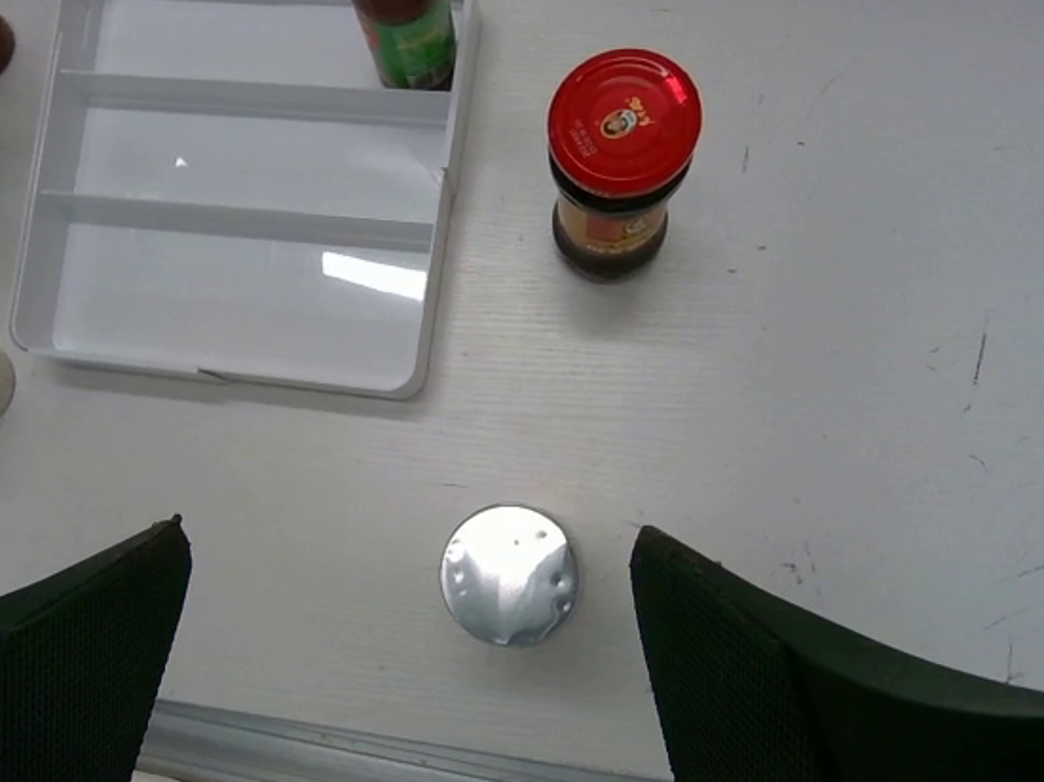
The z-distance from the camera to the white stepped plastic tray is 49.1 cm.
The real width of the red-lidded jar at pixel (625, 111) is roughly 5.9 cm.
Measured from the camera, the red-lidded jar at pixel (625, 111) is 32.2 cm away.
